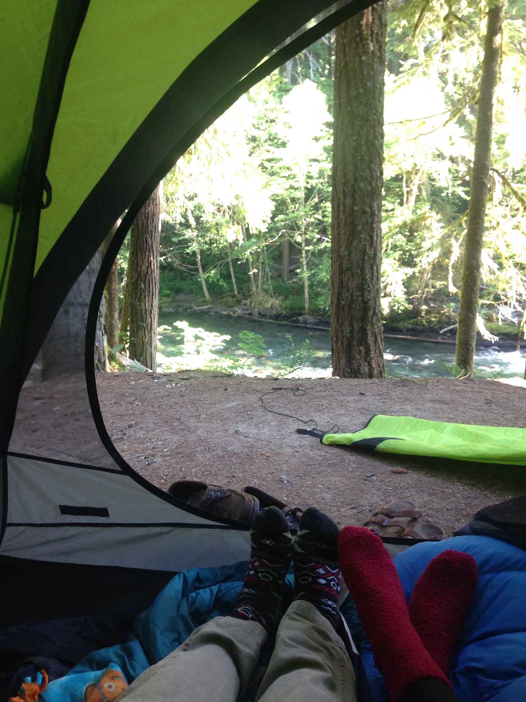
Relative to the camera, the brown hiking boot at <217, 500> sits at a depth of two hundred five centimetres.
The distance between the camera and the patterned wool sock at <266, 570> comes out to one hundred seventy-six centimetres.
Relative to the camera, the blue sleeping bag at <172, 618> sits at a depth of one hundred sixty-seven centimetres.
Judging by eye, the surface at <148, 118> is one hundred seventy-two centimetres from the camera.
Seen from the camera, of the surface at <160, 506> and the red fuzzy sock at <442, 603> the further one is the surface at <160, 506>.
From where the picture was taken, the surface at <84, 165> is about one hundred seventy-four centimetres away.
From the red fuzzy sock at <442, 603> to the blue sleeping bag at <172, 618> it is fifty-eight centimetres.
